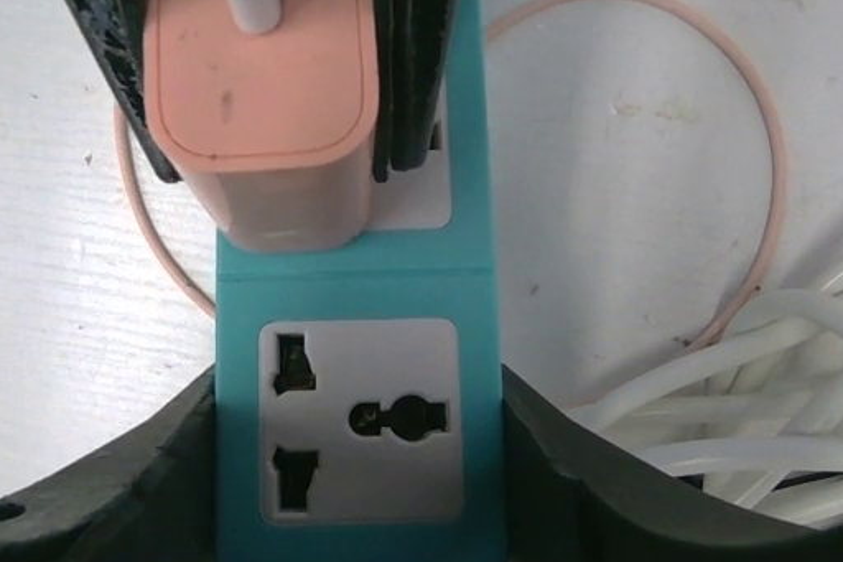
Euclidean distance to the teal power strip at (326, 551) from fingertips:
4.1 centimeters
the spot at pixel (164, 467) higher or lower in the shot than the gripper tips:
lower
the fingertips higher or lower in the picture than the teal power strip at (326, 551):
higher
